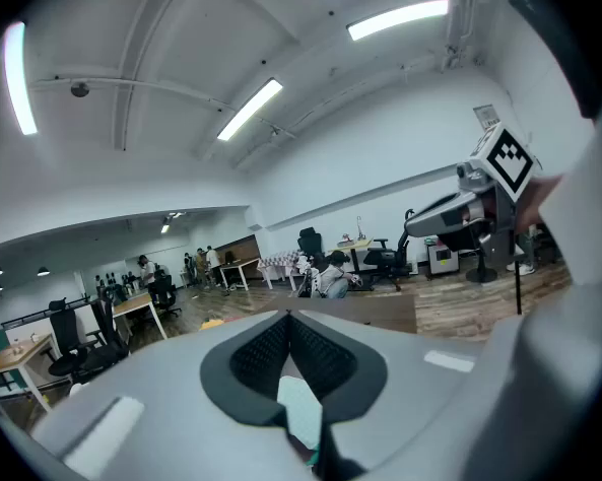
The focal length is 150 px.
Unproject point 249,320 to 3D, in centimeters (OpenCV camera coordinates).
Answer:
(-3.1, 4.9, 8.4)

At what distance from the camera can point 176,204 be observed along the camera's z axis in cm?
219.7

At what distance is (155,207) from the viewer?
1898mm

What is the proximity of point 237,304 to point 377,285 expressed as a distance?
269.7 cm

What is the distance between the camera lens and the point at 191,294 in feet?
13.915

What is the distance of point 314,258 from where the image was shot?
2936 mm

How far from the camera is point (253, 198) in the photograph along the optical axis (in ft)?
11.952

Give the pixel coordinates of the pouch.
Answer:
(301, 411)

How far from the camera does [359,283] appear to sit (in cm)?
203.9

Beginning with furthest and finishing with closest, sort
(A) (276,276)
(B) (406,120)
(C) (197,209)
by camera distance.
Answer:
(A) (276,276) → (C) (197,209) → (B) (406,120)

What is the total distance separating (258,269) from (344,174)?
8.790ft

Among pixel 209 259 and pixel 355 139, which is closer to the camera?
pixel 355 139

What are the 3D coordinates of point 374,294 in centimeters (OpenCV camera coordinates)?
(105.6, 78.0, 203.7)

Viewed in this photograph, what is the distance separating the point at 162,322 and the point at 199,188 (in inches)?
121.31

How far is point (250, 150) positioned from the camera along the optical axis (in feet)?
9.661

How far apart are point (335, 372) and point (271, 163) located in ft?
12.030

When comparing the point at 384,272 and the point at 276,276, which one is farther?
the point at 276,276

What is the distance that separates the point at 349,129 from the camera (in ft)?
7.420
